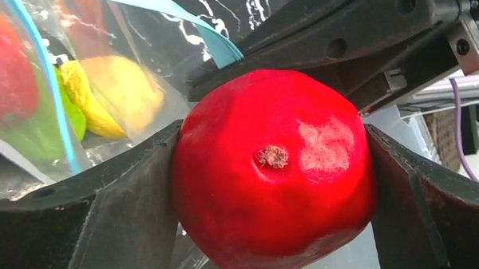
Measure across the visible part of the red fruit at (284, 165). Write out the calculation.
Physical size ≈ 6.5 cm
Opposite edges: (180, 217), (363, 126)
Apparent size = √((363 − 180)² + (217 − 126)²) = 204 px
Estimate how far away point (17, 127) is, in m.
0.24
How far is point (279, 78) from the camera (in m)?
0.11
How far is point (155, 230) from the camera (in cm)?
10.0
